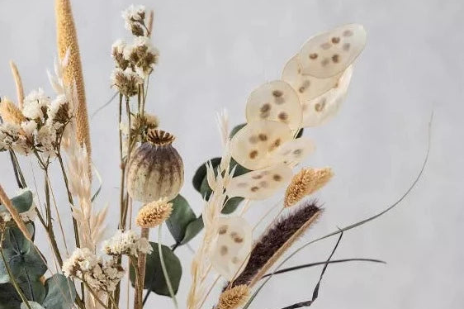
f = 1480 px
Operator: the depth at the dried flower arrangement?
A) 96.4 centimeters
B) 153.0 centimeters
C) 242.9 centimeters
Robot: A)
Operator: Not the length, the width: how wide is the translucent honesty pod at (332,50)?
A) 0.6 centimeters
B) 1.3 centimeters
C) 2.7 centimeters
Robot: C)
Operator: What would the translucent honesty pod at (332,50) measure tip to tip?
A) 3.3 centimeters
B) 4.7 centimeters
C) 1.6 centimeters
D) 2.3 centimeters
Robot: B)
